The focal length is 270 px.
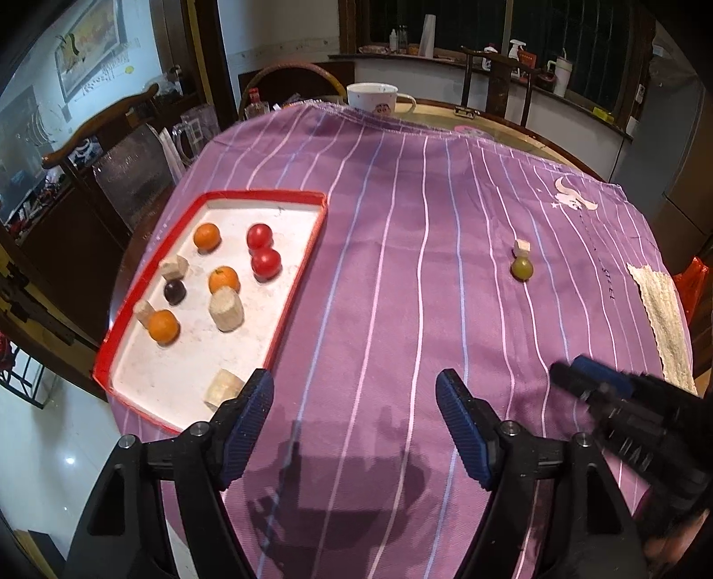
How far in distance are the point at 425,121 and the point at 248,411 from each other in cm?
70.6

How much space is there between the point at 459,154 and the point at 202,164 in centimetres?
44.6

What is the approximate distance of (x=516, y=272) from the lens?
0.272 metres

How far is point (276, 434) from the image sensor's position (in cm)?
19.4

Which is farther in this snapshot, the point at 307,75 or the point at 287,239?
the point at 307,75

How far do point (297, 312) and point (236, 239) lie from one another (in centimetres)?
14.2

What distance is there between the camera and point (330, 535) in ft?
0.484

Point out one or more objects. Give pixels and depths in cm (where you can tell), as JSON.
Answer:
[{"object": "dark plum", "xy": [175, 292], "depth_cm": 25.5}, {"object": "green grape", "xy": [522, 268], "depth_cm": 26.6}, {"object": "small pale block", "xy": [522, 246], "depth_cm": 28.0}, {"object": "white mug", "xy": [373, 99], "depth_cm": 41.2}, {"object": "beige woven mat", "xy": [664, 321]}, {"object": "red-rimmed white tray", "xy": [292, 284]}]

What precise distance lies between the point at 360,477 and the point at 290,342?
131 millimetres

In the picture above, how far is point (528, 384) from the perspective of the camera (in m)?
0.199

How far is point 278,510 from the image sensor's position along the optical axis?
0.158 metres

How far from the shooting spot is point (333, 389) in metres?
0.214

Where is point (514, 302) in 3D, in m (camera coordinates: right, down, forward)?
(0.170, 0.003, 0.257)

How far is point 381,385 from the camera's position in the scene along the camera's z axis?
215 mm

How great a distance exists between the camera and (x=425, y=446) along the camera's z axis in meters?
0.186

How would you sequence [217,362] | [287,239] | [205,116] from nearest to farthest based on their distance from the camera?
[217,362] → [287,239] → [205,116]

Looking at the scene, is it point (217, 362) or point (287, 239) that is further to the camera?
point (287, 239)

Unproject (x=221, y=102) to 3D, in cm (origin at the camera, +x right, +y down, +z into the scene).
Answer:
(-84.5, -124.7, 123.9)
